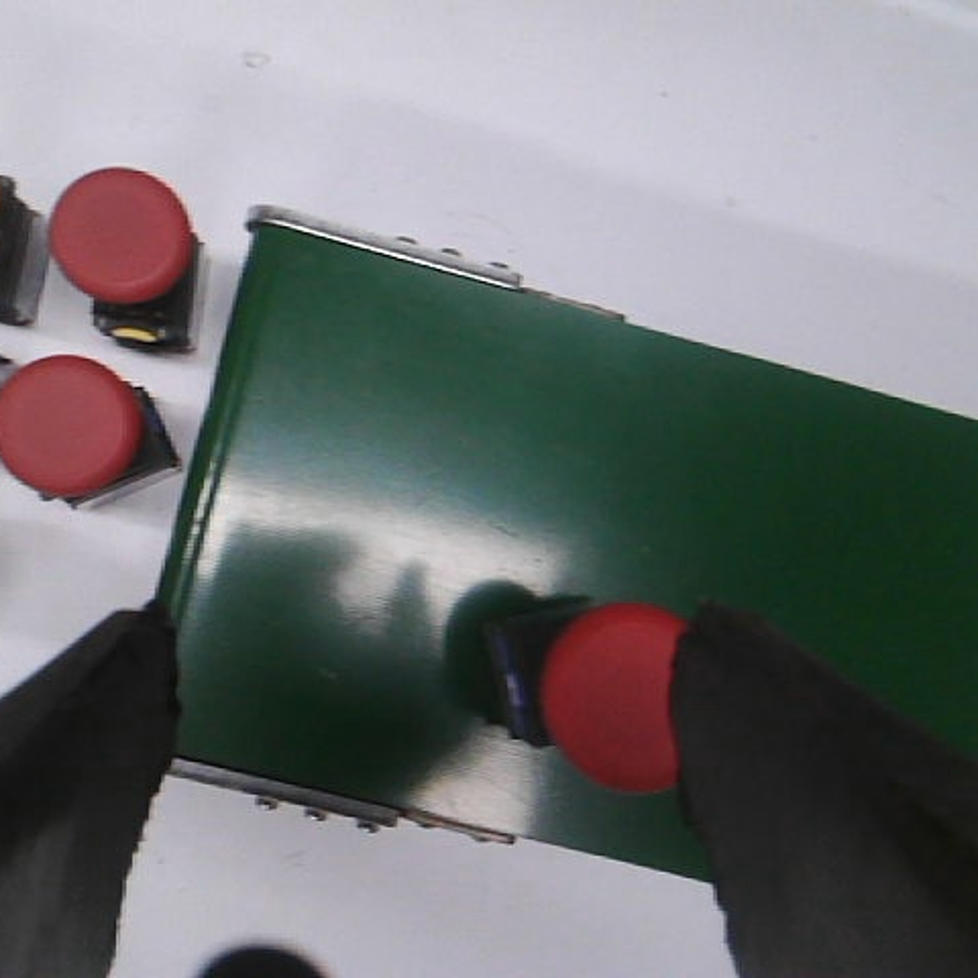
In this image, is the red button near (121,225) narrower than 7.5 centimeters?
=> Yes.
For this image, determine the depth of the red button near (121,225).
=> About 27.4 centimeters.
